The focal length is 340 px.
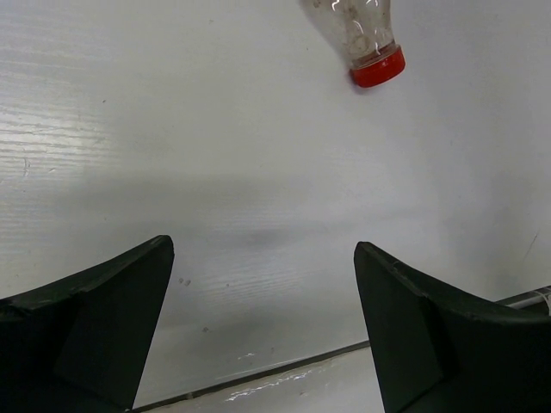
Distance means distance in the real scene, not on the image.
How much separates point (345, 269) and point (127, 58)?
0.762ft

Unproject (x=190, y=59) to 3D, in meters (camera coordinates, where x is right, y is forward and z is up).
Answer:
(-0.056, 0.222, 0.099)

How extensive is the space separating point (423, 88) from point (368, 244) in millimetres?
261

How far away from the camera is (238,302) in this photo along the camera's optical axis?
0.828 feet

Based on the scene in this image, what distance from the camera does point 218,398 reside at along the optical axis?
0.243 m

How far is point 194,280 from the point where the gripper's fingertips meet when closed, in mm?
104

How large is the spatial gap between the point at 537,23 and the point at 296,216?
0.425 metres

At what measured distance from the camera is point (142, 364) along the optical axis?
11.9 centimetres

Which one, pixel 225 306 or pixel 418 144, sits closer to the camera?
pixel 225 306

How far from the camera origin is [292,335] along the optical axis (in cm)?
27.9

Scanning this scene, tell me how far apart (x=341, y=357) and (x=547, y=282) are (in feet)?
1.304

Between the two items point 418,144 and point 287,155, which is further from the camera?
point 418,144

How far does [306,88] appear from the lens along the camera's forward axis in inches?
10.50

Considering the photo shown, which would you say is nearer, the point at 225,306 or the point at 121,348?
the point at 121,348

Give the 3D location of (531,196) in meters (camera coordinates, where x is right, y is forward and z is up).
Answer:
(0.347, 0.453, 0.018)

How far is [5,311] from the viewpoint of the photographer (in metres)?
0.066

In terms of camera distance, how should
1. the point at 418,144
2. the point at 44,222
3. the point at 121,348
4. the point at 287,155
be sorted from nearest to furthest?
the point at 121,348, the point at 44,222, the point at 287,155, the point at 418,144

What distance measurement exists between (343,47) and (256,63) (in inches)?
3.38

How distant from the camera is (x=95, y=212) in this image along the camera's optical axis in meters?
0.202

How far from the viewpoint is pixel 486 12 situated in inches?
14.63

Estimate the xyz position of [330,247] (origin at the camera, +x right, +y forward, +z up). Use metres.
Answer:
(0.047, 0.291, -0.032)

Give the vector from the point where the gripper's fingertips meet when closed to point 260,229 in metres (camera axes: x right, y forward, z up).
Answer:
(-0.005, 0.107, 0.002)

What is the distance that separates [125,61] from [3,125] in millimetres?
74

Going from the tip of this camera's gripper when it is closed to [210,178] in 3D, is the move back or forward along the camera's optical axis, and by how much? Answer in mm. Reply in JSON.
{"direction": "forward", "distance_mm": 85}

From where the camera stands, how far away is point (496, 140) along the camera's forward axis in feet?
1.319

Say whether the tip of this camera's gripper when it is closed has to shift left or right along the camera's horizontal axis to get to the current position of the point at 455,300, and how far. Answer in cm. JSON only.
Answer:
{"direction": "right", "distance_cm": 4.9}

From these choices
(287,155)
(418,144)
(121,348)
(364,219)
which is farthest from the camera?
(418,144)
